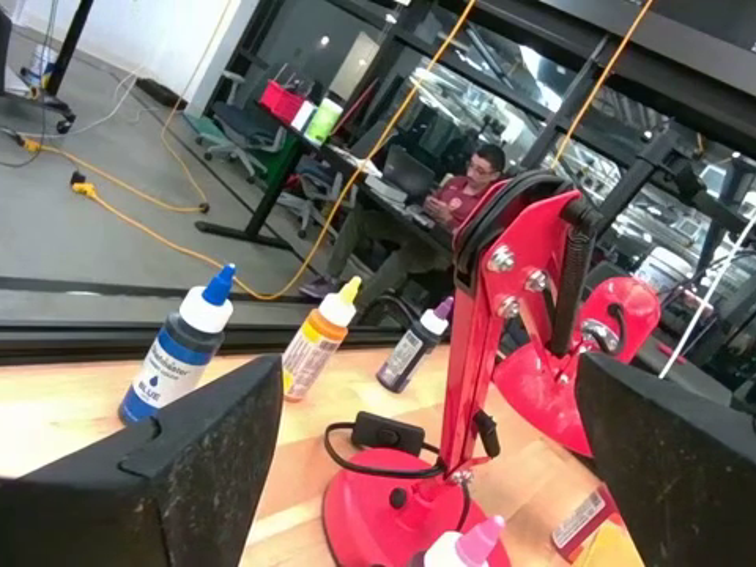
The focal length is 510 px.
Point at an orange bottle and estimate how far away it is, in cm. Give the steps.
Pixel: (322, 336)
Edge pixels: (303, 325), (336, 347)
Span in the image = sqrt((336 - 303)**2 + (347 - 325)**2) = 40 px
True span ~ 3.3 cm
Distance from the camera = focal length * true span / span in the image = 510 * 3.3 / 40 = 42.1 cm
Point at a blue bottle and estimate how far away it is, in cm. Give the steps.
Pixel: (191, 336)
Edge pixels: (159, 332), (208, 360)
Span in the image = sqrt((208 - 159)**2 + (360 - 332)**2) = 56 px
True span ~ 3.2 cm
Distance from the camera = focal length * true span / span in the image = 510 * 3.2 / 56 = 29.1 cm
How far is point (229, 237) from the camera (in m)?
2.90
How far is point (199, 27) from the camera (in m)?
3.54
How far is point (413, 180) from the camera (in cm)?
232.4
